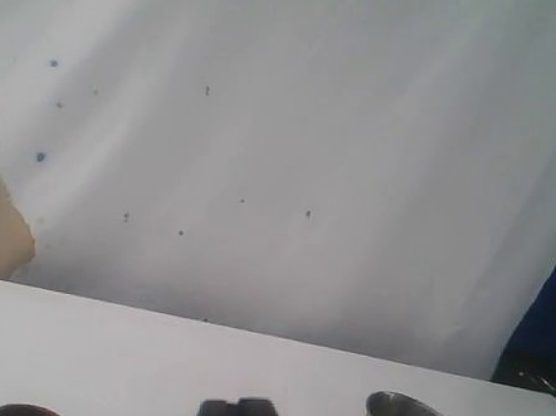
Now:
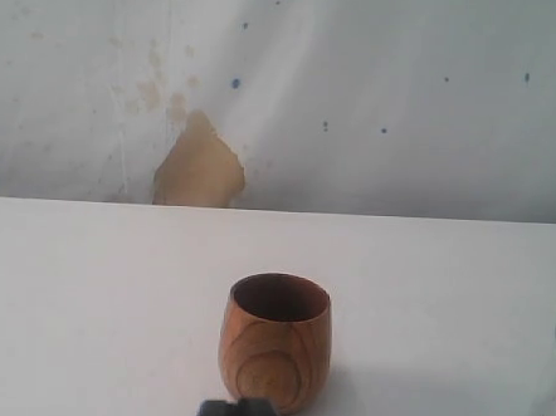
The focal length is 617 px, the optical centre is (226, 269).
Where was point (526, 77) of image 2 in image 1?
[306, 213]
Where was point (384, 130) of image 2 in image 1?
[181, 232]
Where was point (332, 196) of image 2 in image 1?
[121, 283]
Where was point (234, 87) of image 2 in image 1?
[38, 160]
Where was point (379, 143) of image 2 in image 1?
[173, 243]
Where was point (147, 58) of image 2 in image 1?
out of view
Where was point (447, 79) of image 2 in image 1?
[241, 200]
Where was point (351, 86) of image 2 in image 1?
[155, 186]
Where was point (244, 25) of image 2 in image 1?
[59, 105]
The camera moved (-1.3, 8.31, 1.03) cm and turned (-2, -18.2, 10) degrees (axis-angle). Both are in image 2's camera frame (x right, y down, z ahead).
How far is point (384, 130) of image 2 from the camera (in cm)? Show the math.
In image 1: (181, 232)
Lens distortion: small
Corrected for the turn = (181, 232) rotated by (2, 18.2, -10) degrees = (371, 200)
Parallax in y = 200 - 130 = 70 px
Pixels from centre = 200 - 269 = -69 px
Depth = (focal length * move down - pixels from centre * move ahead) / parallax = (617 * 8.31 - (-69) * 1.03) / 70 = (5127.27 - (-71.07)) / 70 = 5198.34 / 70 = 74.3 cm
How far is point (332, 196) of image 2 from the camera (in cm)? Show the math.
In image 1: (121, 283)
Lens distortion: small
Corrected for the turn = (121, 283) rotated by (2, 18.2, -10) degrees = (320, 262)
Parallax in y = 262 - 196 = 66 px
Pixels from centre = 262 - 269 = -7 px
Depth = (focal length * move down - pixels from centre * move ahead) / parallax = (617 * 8.31 - (-7) * 1.03) / 66 = (5127.27 - (-7.21)) / 66 = 5134.48 / 66 = 77.8 cm
